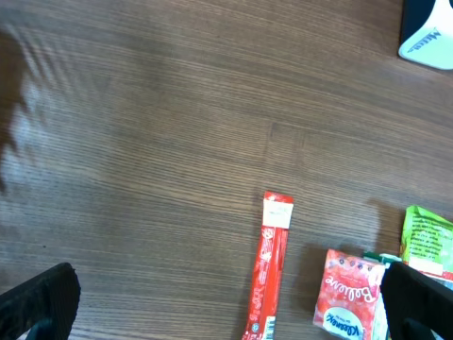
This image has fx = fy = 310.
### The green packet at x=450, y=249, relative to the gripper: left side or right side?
right

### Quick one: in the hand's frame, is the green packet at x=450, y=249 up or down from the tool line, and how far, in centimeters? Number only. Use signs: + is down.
14.2

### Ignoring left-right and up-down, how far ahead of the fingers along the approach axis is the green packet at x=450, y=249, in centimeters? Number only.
17.9

